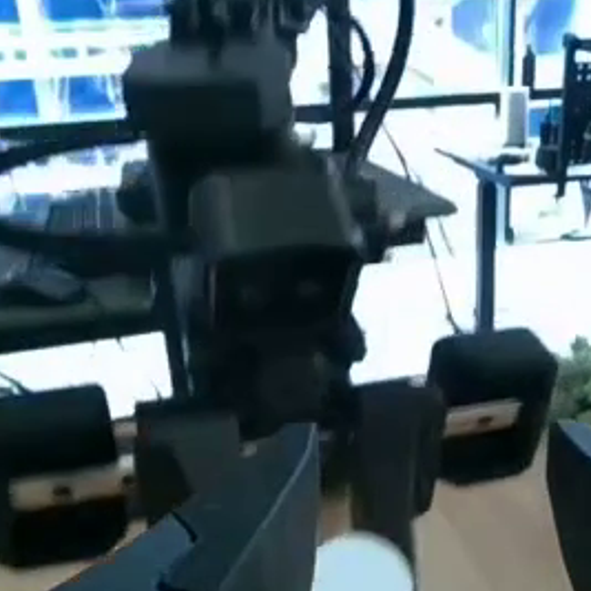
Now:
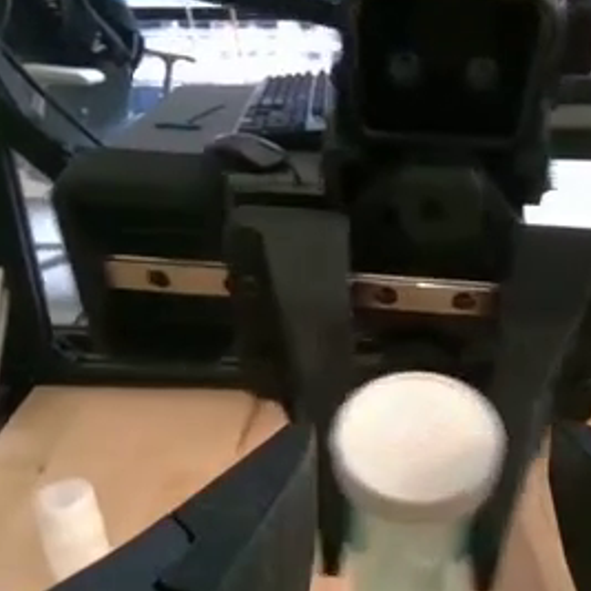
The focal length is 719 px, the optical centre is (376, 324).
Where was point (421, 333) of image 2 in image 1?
hidden
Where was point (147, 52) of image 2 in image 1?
out of view
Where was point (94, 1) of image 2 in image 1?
out of view
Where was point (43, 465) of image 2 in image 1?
out of view
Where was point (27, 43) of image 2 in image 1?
out of view
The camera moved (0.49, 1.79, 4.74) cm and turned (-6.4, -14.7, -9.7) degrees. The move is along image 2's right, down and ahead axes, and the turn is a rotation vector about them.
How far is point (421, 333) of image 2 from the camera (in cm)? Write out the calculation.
In image 1: hidden, so can't triangulate
Depth ≈ 18.8 cm
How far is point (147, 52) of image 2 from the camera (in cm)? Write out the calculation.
In image 1: out of view, so can't triangulate
Depth ≈ 264.0 cm
